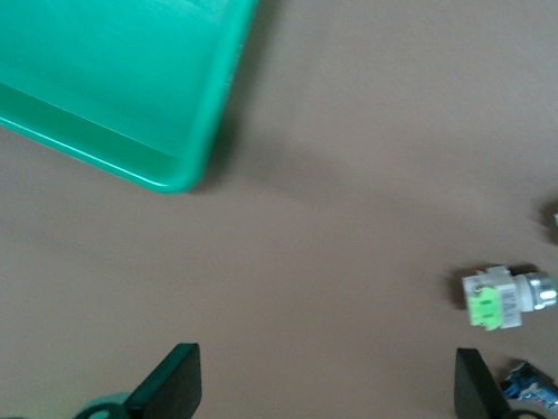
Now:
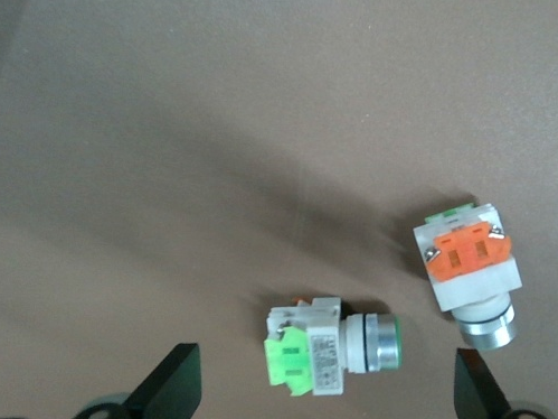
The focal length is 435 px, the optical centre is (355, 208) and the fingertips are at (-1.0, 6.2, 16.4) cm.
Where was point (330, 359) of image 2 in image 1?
[512, 304]
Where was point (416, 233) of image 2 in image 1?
out of view
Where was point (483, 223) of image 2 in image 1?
out of view
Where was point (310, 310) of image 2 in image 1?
[491, 276]
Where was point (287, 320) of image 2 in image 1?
[479, 284]
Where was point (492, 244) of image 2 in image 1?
out of view
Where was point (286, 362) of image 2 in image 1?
[483, 310]
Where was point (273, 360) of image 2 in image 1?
[474, 309]
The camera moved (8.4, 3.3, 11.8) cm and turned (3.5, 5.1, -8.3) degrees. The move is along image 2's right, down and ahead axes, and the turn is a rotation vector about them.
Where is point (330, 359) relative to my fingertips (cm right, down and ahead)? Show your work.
Match in image 1: (512, 304)
Lens distortion: small
Without the rotation = (512, 304) rotated by (-3.5, -5.1, 8.3) degrees = (455, 348)
Parallax in x = 455 - 330 = 125 px
Pixels from centre = 455 - 355 = 100 px
Depth = (focal length * move right - pixels from centre * move ahead) / parallax = (435 * 8.4 - 100 * 11.8) / 125 = (3654 - 1180) / 125 = 2474 / 125 = 19.8 cm
Right of the camera = (x - centre x) * depth / focal length = (330 - 355) * 19.8 / 435 = -1.1 cm
Down from the camera = (y - centre y) * depth / focal length = (359 - 208) * 19.8 / 435 = 6.9 cm
From the fingertips = (right, down, depth) - fingertips = (-1.1, 6.9, 19.8) - (-1.0, 6.2, 16.4) = (-0.1, 0.7, 3.4) cm
Between the fingers? no
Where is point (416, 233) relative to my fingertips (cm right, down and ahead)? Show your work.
Match in image 1: out of view, so can't triangulate
Depth by eye ~ 19.4 cm
Right of the camera = (x - centre x) * depth / focal length = (416 - 355) * 19.4 / 435 = 2.7 cm
Down from the camera = (y - centre y) * depth / focal length = (233 - 208) * 19.4 / 435 = 1.1 cm
From the fingertips = (right, down, depth) - fingertips = (2.7, 1.1, 19.4) - (-1.0, 6.2, 16.4) = (3.7, -5.1, 3.0) cm
Between the fingers? no
